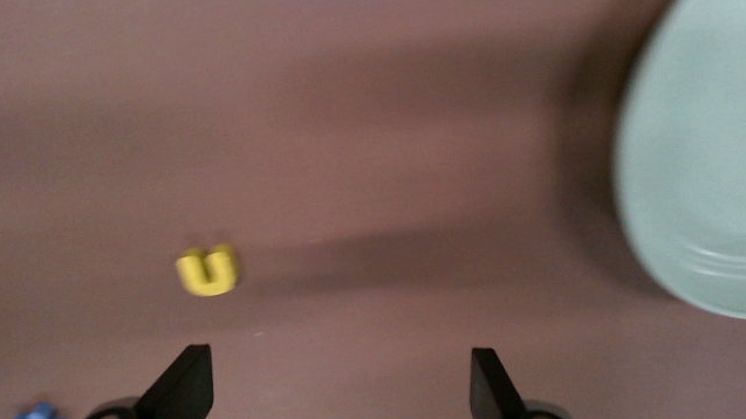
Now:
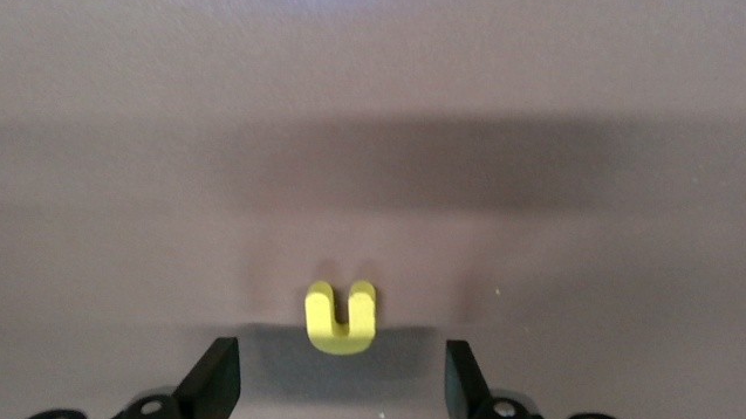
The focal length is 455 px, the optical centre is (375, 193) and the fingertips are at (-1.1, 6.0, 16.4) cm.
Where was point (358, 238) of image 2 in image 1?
[211, 215]
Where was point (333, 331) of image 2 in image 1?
[203, 281]
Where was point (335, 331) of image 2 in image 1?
[205, 281]
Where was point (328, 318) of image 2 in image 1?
[198, 272]
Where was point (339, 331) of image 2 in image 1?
[208, 280]
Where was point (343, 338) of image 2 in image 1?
[211, 285]
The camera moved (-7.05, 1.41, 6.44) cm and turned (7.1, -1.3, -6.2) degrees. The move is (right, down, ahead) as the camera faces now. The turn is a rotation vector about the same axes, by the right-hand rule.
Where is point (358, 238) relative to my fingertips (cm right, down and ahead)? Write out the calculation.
Match in image 1: (211, 215)
Lens distortion: small
Corrected for the turn = (211, 215) rotated by (-7.1, 1.3, 6.2) degrees = (216, 254)
Disparity in x = 216 − 358 = -142 px
Pixels from centre = 216 − 375 = -159 px
Depth = (focal length × move right − pixels from centre × move ahead) ÷ disparity = (455 × (-7.05) − (-159) × 6.44) ÷ (-142) = (-3207.75 − (-1023.96)) ÷ (-142) = -2183.79 ÷ (-142) = 15.4 cm
Right of the camera = (x − centre x) × depth ÷ focal length = (358 − 375) × 15.4 ÷ 455 = -0.6 cm
Down from the camera = (y − centre y) × depth ÷ focal length = (238 − 193) × 15.4 ÷ 455 = 1.5 cm
Offset = (right, down, depth) − fingertips = (-0.6, 1.5, 15.4) − (-1.1, 6.0, 16.4) = (0.5, -4.5, -1.0) cm
Between the fingers? no
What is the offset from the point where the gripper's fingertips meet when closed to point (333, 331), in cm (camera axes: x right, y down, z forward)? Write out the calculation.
Match in image 1: (203, 281)
Lens distortion: small
Corrected for the turn = (203, 281) rotated by (-7.1, 1.3, 6.2) degrees = (198, 321)
Disparity in x = 198 − 333 = -135 px
Pixels from centre = 198 − 375 = -177 px
Depth = (focal length × move right − pixels from centre × move ahead) ÷ disparity = (455 × (-7.05) − (-177) × 6.44) ÷ (-135) = (-3207.75 − (-1139.88)) ÷ (-135) = -2067.87 ÷ (-135) = 15.3 cm
Right of the camera = (x − centre x) × depth ÷ focal length = (333 − 375) × 15.3 ÷ 455 = -1.4 cm
Down from the camera = (y − centre y) × depth ÷ focal length = (331 − 193) × 15.3 ÷ 455 = 4.6 cm
Offset = (right, down, depth) − fingertips = (-1.4, 4.6, 15.3) − (-1.1, 6.0, 16.4) = (-0.3, -1.4, -1.1) cm
Between the fingers? maybe
